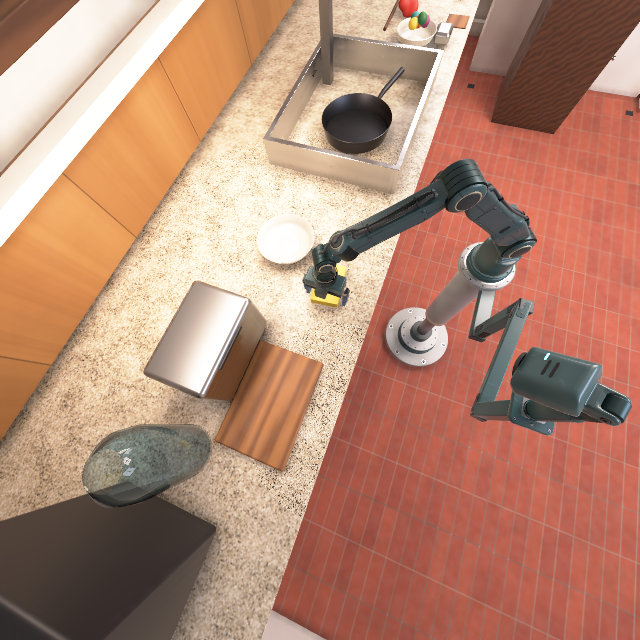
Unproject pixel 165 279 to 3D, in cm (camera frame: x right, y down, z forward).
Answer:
(-55.2, -14.5, 99.2)

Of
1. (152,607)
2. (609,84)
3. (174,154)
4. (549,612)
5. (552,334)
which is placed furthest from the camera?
(609,84)

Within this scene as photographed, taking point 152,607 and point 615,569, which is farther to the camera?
point 615,569

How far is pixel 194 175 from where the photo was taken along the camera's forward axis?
3.748ft

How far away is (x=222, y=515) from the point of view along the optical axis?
745mm

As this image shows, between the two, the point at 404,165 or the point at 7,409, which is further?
the point at 404,165

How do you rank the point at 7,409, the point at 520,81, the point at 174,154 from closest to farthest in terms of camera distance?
the point at 7,409 → the point at 174,154 → the point at 520,81

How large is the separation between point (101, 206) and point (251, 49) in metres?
1.033

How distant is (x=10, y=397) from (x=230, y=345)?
27.43 inches

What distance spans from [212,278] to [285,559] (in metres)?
0.855

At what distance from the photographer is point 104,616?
1.302 feet

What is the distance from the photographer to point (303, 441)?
792mm

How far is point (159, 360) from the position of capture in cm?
68.7

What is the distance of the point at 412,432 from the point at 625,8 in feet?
8.854

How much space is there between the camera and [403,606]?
1356mm

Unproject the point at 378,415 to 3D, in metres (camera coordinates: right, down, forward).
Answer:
(0.346, 0.565, 1.644)

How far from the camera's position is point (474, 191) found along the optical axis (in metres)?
0.497

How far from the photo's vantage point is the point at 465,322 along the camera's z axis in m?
1.791

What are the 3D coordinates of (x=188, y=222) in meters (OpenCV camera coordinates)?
(-0.505, -0.375, 1.067)

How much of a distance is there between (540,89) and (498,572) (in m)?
3.086

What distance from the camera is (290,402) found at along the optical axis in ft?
2.671

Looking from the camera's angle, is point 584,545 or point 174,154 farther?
point 584,545

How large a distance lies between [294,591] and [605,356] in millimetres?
2192
